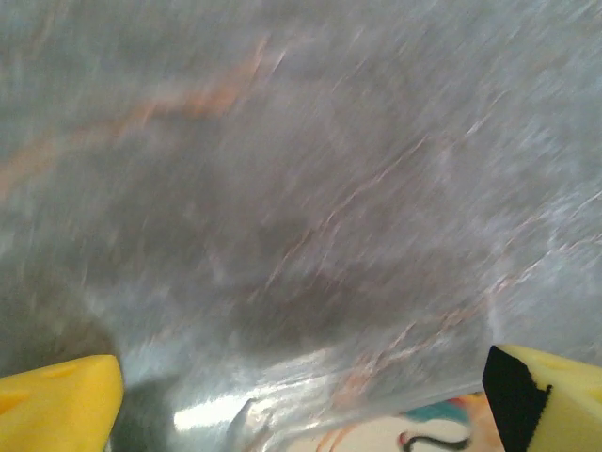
The 3D distance between the spot at pixel x=132, y=78 and the spot at pixel x=387, y=399 comes to 5.0 inches.
As far as I can tell, the spot at pixel x=132, y=78 is 3.4 inches from the camera.
Relative to the camera, the spot at pixel x=171, y=213 sits at a depth of 3.7 inches.
The depth of the spot at pixel x=387, y=399 is 5.1 inches.
Out of the spot at pixel x=369, y=73 and the spot at pixel x=80, y=127, closest to the camera is the spot at pixel x=80, y=127.
